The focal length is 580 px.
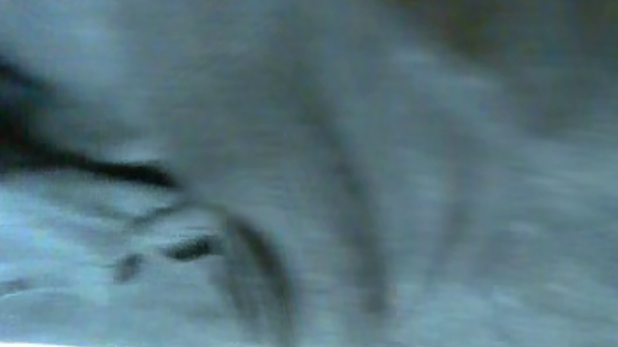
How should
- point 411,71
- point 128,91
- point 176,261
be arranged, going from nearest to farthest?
point 411,71
point 128,91
point 176,261

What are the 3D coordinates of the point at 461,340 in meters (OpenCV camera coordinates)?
(0.049, 0.054, 0.178)

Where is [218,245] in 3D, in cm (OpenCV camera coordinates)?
(-2.5, 2.1, 16.8)

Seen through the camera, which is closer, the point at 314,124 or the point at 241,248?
the point at 314,124

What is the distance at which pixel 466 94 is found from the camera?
0.126m

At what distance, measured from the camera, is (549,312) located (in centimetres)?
16.1

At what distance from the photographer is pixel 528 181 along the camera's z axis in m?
0.137

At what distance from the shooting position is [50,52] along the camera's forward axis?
0.505ft

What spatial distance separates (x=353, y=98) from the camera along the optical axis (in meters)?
0.136

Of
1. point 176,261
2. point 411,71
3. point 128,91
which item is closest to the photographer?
point 411,71

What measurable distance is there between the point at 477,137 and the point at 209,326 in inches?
4.84

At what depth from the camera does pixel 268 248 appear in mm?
159

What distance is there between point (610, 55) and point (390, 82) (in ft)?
0.158

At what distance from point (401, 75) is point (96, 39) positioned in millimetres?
74

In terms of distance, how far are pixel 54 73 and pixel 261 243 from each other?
0.067 metres

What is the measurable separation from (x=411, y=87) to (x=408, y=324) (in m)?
0.082

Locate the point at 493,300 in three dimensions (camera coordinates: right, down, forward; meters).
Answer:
(0.055, 0.038, 0.164)

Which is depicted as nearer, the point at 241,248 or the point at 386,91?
the point at 386,91

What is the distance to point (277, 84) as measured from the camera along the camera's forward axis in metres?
0.138

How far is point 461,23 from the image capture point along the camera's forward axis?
0.394ft

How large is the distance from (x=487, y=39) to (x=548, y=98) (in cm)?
1.9

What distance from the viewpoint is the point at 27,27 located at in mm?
152

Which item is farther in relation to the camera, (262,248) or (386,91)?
(262,248)
